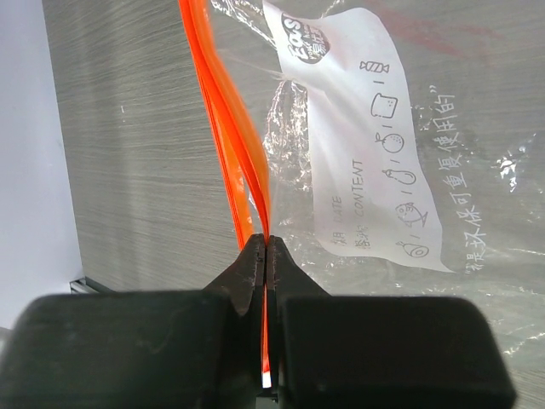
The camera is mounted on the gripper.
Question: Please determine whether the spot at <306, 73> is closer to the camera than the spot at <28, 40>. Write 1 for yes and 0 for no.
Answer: 1

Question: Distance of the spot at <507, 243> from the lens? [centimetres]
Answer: Approximately 23.4 centimetres

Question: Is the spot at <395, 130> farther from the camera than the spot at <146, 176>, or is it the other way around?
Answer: The spot at <146, 176>

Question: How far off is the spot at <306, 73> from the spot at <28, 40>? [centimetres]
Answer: Approximately 65.6 centimetres

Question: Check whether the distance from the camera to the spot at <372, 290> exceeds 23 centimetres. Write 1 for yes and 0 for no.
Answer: 1

